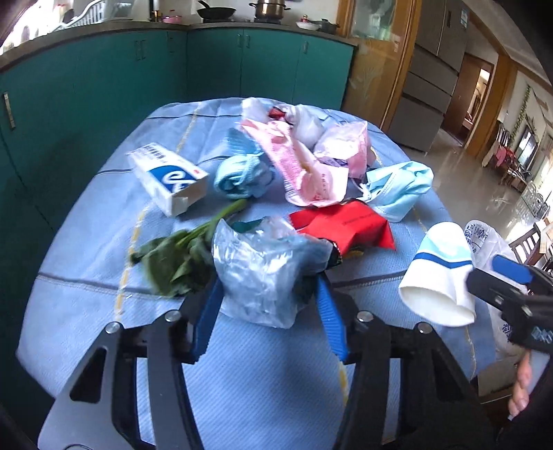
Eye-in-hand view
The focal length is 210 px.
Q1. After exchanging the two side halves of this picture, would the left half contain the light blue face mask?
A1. Yes

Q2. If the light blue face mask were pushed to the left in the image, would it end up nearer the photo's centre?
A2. Yes

